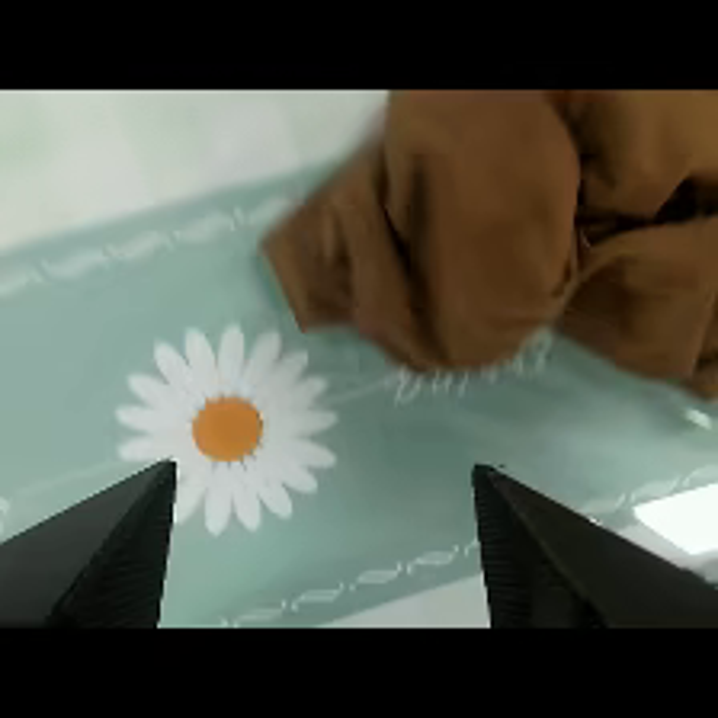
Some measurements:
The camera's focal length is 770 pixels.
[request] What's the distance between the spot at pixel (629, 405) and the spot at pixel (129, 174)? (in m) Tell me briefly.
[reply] Close to 0.312 m.
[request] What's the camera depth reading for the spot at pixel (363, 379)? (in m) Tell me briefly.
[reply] About 0.431 m from the camera.
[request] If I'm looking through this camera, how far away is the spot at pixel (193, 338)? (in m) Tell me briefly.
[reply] The camera is 0.415 m from the spot at pixel (193, 338).
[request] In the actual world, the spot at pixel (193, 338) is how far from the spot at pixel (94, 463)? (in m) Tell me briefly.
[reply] It comes to 0.086 m.
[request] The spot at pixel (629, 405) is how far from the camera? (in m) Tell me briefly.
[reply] Its depth is about 0.454 m.
